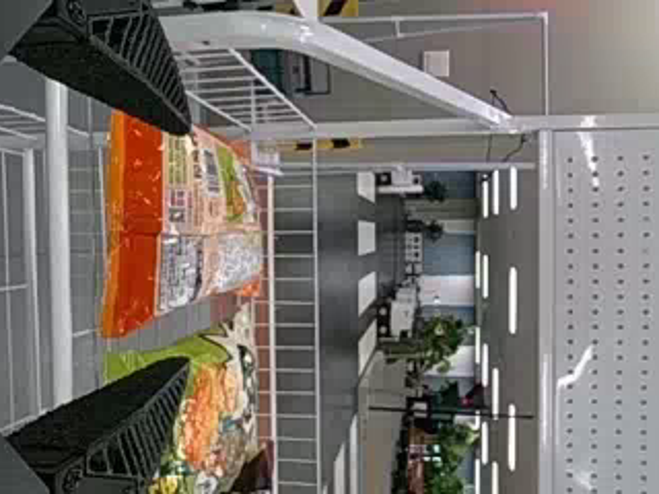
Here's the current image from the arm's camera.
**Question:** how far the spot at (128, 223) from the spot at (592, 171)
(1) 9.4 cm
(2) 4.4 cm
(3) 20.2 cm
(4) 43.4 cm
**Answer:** (4) 43.4 cm

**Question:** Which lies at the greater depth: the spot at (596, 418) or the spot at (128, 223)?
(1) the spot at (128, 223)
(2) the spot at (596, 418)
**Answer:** (2) the spot at (596, 418)

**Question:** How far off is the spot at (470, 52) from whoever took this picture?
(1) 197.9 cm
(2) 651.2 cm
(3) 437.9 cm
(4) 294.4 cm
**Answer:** (1) 197.9 cm

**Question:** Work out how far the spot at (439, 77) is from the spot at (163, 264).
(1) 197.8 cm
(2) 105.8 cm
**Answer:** (1) 197.8 cm

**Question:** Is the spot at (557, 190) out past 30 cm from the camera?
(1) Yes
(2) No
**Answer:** (1) Yes

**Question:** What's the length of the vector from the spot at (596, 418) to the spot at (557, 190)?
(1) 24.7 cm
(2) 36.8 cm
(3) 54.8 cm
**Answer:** (1) 24.7 cm

